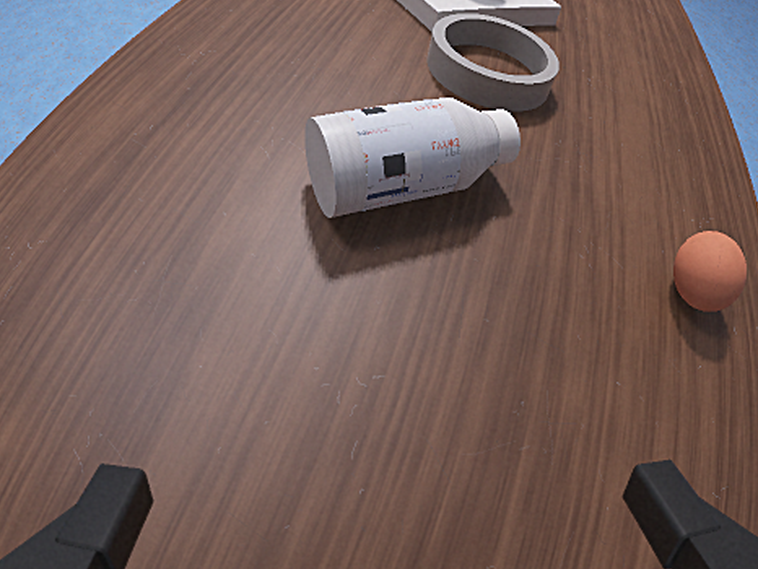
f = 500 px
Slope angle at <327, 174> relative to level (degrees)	89
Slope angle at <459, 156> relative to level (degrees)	59
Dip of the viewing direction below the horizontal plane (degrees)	57
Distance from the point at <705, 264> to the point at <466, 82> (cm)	18.4
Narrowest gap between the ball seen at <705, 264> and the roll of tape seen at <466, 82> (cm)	13.7
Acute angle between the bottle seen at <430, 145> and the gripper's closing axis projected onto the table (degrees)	20
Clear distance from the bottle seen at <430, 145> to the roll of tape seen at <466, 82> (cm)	4.6
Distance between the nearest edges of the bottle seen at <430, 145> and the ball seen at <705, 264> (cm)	10.4
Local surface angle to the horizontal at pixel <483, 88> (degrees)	90
